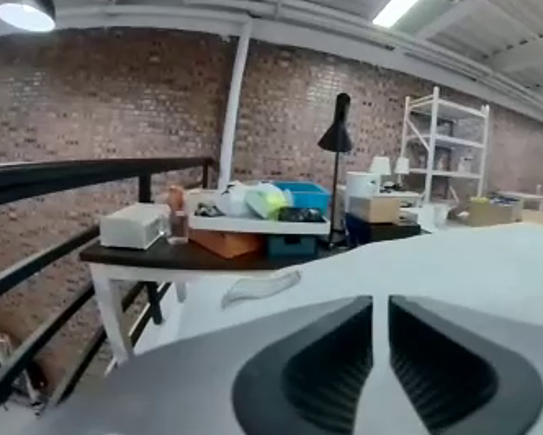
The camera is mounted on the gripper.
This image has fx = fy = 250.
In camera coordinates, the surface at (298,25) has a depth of 2.45 m.
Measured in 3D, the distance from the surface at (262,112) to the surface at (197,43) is 1.12 m.
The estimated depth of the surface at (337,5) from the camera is 2.25 m.
